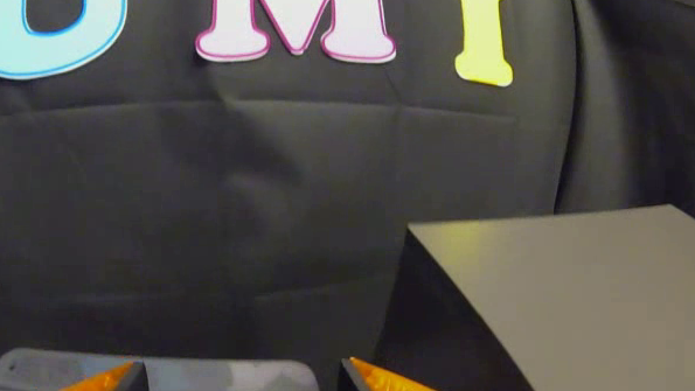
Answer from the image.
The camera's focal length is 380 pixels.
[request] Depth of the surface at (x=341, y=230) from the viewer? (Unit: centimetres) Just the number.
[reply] 68.9
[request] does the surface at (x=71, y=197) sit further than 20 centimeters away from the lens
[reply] yes
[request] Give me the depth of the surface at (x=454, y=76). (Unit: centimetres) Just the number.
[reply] 70.4
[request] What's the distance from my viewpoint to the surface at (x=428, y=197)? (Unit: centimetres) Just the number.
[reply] 74.6
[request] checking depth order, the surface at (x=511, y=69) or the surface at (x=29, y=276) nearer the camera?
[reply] surface at (x=29, y=276)
